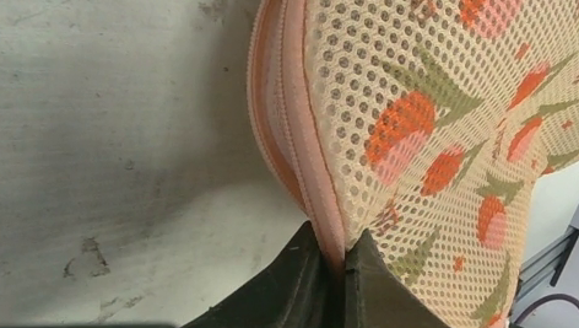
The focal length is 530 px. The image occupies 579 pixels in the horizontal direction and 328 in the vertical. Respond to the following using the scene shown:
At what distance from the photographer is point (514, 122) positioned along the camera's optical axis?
19.2 centimetres

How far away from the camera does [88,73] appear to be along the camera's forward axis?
0.122m

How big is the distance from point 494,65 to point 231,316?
4.16 inches

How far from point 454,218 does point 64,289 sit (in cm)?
12.0

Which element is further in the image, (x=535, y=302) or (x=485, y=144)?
(x=535, y=302)

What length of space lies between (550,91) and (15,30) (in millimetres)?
177

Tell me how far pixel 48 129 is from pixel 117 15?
29 mm

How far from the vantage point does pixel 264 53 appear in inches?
5.23

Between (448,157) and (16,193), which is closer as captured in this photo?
(16,193)

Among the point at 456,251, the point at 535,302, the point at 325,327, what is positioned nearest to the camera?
the point at 325,327

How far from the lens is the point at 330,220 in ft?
0.382

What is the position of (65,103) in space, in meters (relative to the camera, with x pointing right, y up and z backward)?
(-0.048, 0.013, -0.122)

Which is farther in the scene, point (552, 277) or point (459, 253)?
point (552, 277)

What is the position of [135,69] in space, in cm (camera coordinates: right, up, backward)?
(-3.5, 2.2, -13.0)

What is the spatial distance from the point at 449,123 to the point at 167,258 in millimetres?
92

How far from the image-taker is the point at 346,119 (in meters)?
0.117

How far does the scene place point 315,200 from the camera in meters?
0.116

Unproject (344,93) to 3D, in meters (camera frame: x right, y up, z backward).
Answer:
(0.012, 0.015, -0.115)

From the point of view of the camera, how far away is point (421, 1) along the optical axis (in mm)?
124

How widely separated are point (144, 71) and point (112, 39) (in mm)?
11

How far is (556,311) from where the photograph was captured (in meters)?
0.703

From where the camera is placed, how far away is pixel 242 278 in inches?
7.69

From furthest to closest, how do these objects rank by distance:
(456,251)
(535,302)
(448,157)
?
(535,302)
(456,251)
(448,157)
